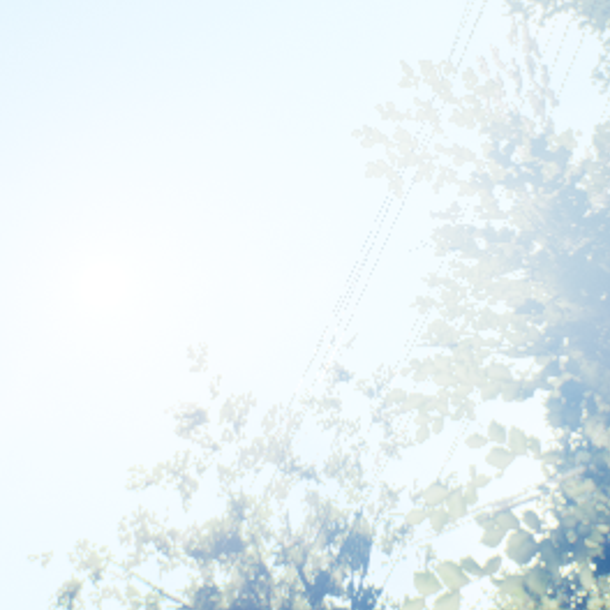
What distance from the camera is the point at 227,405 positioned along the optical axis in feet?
94.1

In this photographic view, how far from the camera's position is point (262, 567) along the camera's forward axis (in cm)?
3016

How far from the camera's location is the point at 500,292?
2.62 m

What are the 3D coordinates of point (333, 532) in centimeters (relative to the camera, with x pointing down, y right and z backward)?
(934, 147, -3324)

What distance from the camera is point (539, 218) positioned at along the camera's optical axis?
2618 millimetres

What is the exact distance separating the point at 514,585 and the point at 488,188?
4.20 ft

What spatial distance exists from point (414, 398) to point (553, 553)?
619 millimetres

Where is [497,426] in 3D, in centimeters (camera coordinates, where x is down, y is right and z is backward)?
(39, 66, -253)

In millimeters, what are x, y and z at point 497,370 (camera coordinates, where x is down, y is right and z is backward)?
(214, 698, -2635)

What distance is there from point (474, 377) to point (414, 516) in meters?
0.53

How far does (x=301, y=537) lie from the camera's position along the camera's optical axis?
3071 cm

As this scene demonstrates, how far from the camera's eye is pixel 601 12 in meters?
47.6

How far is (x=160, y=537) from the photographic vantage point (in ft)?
98.9

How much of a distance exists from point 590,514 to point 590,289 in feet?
2.47

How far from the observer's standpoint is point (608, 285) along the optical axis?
258 cm

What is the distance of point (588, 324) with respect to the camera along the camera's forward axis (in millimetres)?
2457
